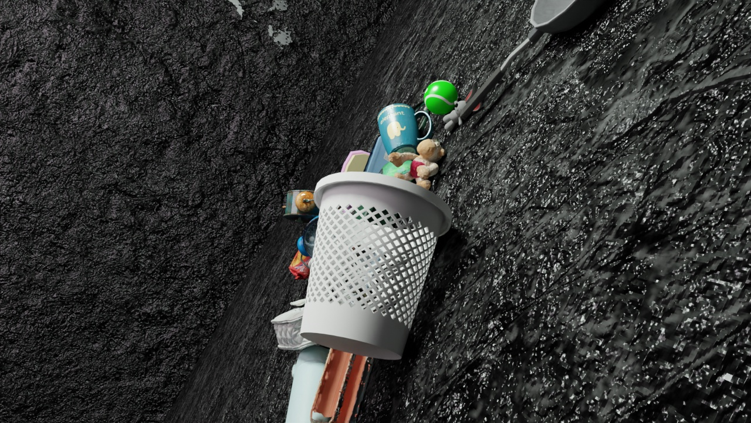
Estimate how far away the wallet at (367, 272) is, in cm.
97.9
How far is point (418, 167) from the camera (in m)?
0.903
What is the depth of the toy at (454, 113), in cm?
94.4
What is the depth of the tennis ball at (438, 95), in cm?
104.3
